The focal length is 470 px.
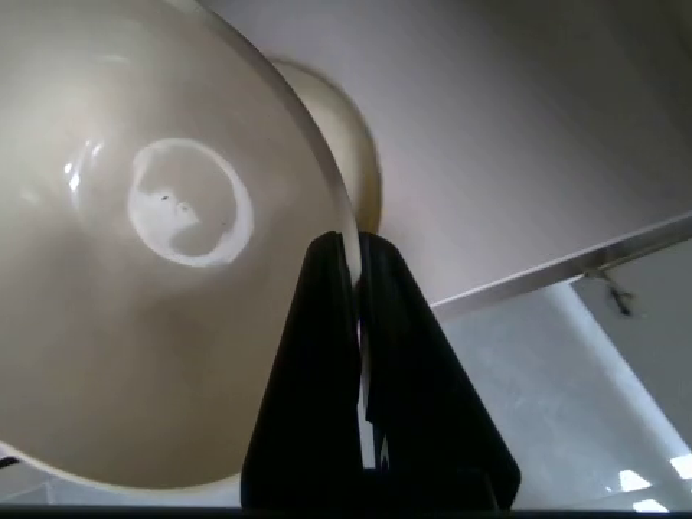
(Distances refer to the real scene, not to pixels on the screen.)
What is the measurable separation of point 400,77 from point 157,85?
0.369ft

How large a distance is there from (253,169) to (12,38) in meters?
0.080

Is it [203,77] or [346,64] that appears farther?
[346,64]

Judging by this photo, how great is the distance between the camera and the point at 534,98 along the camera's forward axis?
0.201 metres

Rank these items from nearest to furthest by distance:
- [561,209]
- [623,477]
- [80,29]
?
[80,29]
[561,209]
[623,477]

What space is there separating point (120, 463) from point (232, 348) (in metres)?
0.051

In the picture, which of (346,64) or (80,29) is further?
(346,64)

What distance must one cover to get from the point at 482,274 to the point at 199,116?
126 millimetres

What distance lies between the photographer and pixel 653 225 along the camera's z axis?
18.3cm

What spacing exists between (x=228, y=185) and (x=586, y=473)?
0.534 metres

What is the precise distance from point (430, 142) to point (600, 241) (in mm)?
79

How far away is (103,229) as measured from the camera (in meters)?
0.177

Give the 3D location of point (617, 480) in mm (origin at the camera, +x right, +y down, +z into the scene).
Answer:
(288, 235, 518)

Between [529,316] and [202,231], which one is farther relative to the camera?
[529,316]

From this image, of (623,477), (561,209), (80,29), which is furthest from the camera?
(623,477)

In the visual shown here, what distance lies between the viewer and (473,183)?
0.668 ft

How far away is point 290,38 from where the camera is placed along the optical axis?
0.773 ft

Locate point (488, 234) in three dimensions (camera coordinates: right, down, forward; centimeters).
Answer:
(5.8, -1.0, 19.9)

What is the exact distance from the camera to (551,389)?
1.789ft

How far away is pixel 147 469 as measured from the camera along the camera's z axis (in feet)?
0.482

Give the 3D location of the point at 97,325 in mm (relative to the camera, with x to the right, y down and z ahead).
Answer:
(-94, 25, 173)

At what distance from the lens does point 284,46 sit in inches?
9.29

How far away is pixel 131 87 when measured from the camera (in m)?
0.152
